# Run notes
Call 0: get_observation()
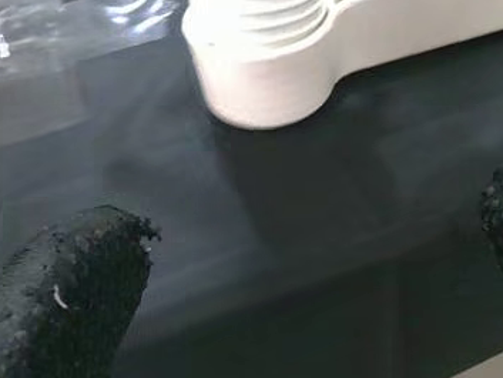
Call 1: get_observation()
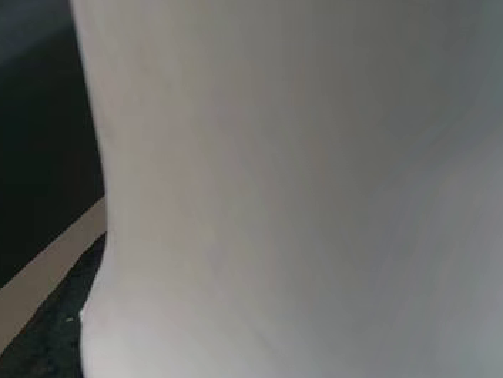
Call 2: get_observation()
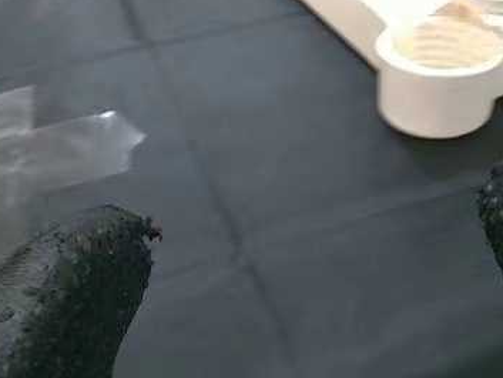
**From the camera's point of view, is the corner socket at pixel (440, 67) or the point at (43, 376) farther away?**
The corner socket at pixel (440, 67)

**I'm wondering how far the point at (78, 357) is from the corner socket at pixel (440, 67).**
~8.8 inches

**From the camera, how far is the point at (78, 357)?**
~2.9 inches

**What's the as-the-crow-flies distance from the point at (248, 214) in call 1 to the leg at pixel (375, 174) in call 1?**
~0.5 inches

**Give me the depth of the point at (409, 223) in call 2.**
~8.9 inches

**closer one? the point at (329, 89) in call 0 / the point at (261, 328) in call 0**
The point at (261, 328) in call 0

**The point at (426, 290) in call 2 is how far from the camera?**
~7.9 inches

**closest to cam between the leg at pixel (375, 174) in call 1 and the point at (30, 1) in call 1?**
The leg at pixel (375, 174) in call 1

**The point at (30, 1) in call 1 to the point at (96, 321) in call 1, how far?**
~7.2 inches

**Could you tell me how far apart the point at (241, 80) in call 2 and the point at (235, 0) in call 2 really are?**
~4.5 inches

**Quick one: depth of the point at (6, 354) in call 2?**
~2.5 inches

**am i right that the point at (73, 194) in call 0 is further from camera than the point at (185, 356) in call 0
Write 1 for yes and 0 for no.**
1

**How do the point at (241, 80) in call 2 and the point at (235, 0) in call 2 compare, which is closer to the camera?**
The point at (241, 80) in call 2

